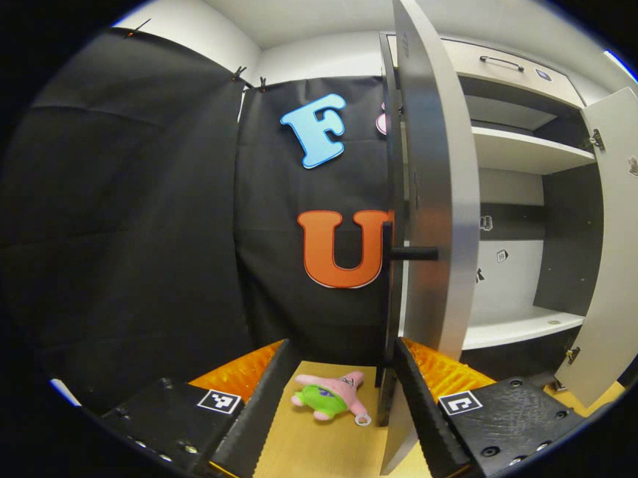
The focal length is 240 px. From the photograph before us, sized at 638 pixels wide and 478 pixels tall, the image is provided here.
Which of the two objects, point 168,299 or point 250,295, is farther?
point 250,295

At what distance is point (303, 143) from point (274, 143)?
122 millimetres

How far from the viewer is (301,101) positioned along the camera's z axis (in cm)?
84.0

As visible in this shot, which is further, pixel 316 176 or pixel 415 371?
pixel 316 176

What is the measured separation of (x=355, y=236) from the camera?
782 millimetres

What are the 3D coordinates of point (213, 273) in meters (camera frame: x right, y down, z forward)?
(-0.392, 0.142, 0.803)

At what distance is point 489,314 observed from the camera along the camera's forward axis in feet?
1.576

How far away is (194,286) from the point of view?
2.389 ft

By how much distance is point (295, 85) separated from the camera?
0.851 meters

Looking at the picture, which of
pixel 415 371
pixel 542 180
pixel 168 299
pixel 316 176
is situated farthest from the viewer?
pixel 316 176

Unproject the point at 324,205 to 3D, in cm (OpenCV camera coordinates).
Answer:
(1.7, -13.4, 81.6)

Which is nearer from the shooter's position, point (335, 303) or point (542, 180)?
point (542, 180)

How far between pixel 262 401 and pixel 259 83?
1.326m

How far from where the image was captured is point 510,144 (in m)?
0.285

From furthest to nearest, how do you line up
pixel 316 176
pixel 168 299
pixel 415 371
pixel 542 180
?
pixel 316 176 → pixel 168 299 → pixel 542 180 → pixel 415 371

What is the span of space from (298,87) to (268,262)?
86.6cm

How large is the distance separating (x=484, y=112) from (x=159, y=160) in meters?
0.951

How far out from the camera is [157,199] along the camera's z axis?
61.5 cm

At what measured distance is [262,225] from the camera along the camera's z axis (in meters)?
0.868

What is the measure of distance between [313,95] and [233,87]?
1.261 ft

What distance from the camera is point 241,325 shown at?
2.906ft

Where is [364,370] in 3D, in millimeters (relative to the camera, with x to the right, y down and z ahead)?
(128, 464, 619)

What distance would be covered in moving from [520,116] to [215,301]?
1168mm
